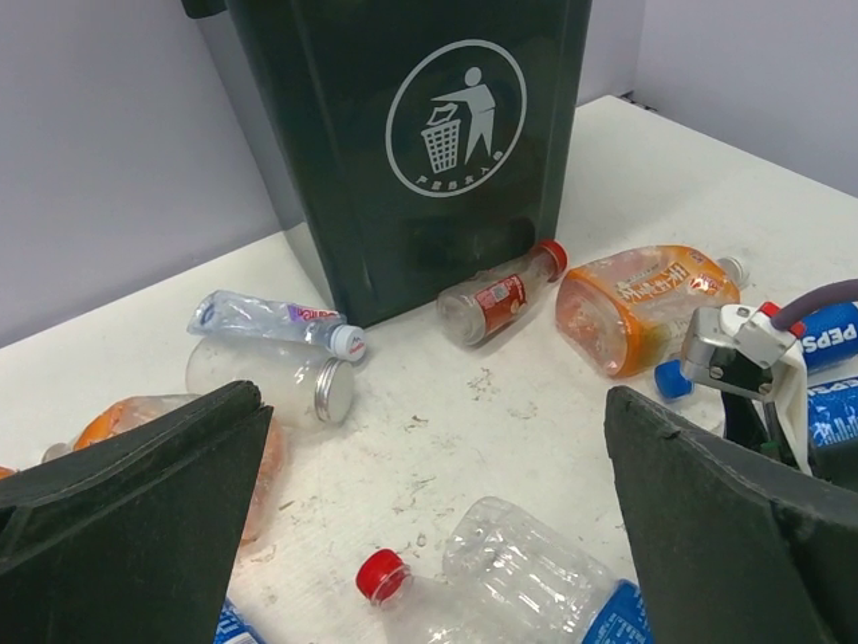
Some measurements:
* **remaining TCP advance to the orange bottle at <630, 295> (centimeters):** 27.0
* **the orange bottle at <630, 295> lateral offset from jaws (centimeters):** 16.2 to the right
